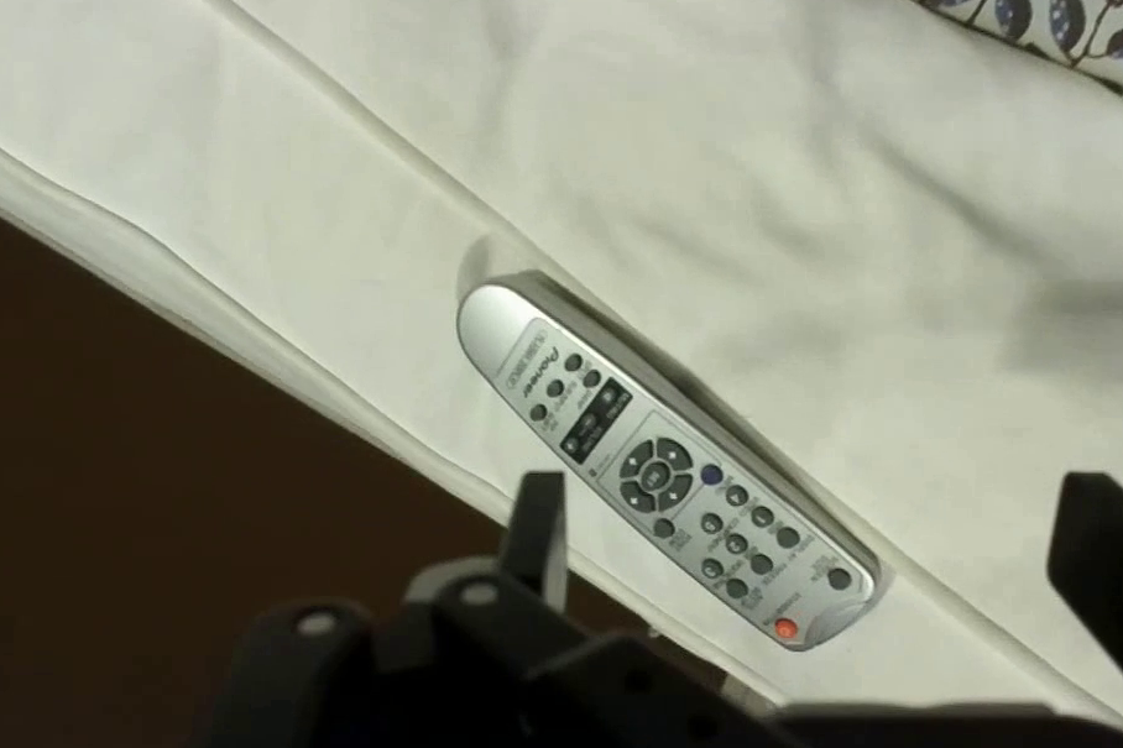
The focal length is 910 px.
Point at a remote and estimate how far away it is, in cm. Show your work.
Location: (662, 461)
Endpoints: (467, 297), (850, 623)
Apparent size = √((850 - 467)² + (623 - 297)²) = 503 px
Actual size ≈ 16.7 cm
Distance = focal length · actual size / apparent size = 910 · 16.7 / 503 = 30.2 cm
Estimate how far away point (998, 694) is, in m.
0.295
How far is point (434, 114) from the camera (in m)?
0.312
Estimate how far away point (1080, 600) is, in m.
0.150
